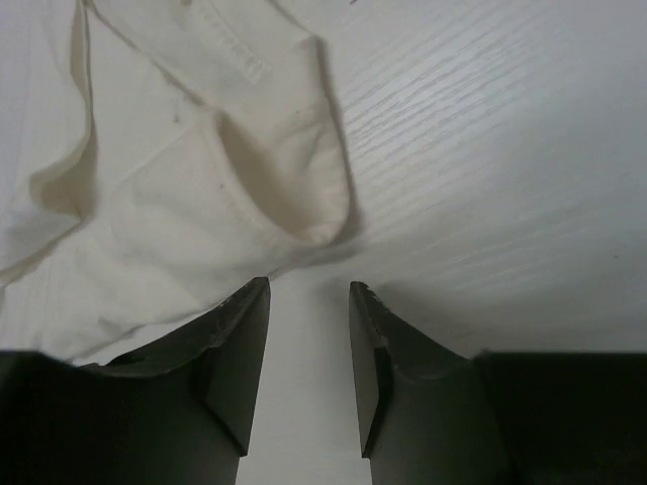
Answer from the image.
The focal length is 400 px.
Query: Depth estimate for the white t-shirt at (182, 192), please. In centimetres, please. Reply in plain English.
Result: The white t-shirt at (182, 192) appears at a camera distance of 17 cm.
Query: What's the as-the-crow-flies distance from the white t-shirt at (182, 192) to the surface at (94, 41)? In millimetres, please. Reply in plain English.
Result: Taking depth into account, the white t-shirt at (182, 192) and the surface at (94, 41) are 131 mm apart.
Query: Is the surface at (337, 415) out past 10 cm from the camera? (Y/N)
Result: Y
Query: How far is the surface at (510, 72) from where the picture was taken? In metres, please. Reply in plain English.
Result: Measured from the camera, the surface at (510, 72) is 0.13 m away.
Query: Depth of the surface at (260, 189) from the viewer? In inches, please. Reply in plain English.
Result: In camera coordinates, the surface at (260, 189) has a depth of 6 in.
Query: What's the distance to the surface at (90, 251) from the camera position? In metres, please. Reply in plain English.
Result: From the viewpoint of this photo, the surface at (90, 251) is 0.24 m away.
